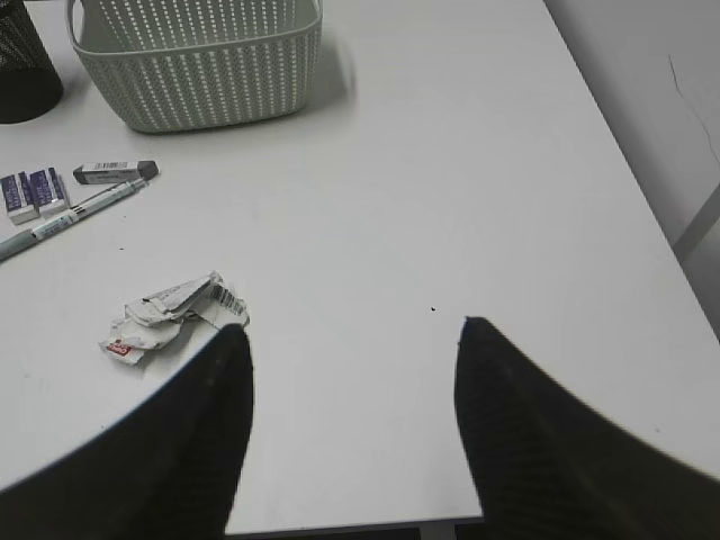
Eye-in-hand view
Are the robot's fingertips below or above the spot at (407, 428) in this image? In the image, the robot's fingertips are above the spot at (407, 428).
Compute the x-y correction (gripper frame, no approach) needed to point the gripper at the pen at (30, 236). Shift 0.239 m to the left and 0.091 m down.
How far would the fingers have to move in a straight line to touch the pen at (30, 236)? About 0.387 m straight-line.
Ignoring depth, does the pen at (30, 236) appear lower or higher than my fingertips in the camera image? The pen at (30, 236) is higher in the camera image.
